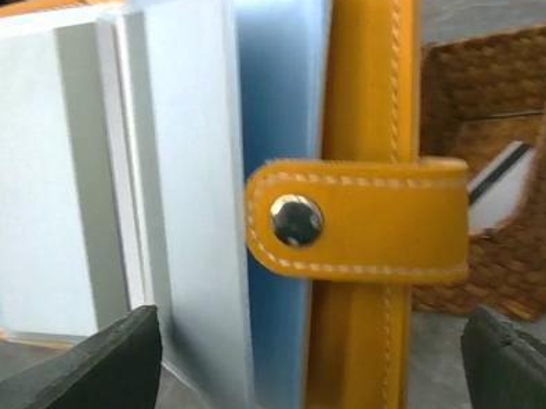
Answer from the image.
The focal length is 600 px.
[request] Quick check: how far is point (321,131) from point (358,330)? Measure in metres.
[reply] 0.043 m
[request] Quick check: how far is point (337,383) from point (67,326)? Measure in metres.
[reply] 0.079 m
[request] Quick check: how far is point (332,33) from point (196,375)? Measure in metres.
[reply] 0.083 m
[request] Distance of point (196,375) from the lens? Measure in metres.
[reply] 0.142 m
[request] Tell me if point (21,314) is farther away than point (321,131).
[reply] Yes
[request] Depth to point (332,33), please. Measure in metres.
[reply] 0.123 m
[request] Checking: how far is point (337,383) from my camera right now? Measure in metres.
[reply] 0.130 m
